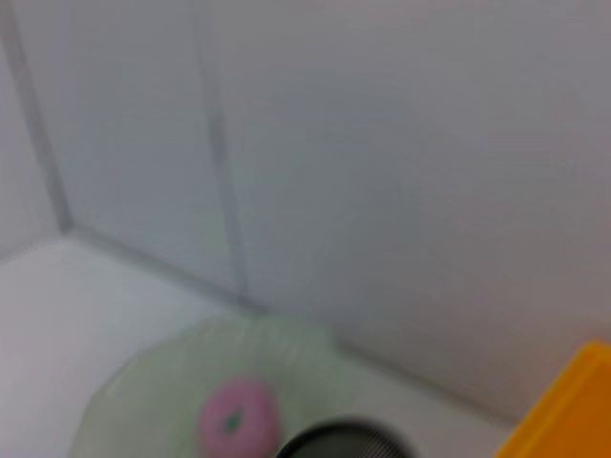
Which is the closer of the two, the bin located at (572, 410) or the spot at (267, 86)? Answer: The nearer one is the bin located at (572, 410).
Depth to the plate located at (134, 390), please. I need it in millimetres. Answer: Looks like 502 mm.
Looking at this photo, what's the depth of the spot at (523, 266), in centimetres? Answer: Roughly 39 cm.
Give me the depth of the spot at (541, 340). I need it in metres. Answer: Estimated at 0.40 m.
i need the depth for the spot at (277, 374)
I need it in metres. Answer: Somewhere near 0.52 m.
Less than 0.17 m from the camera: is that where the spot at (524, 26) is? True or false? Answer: false
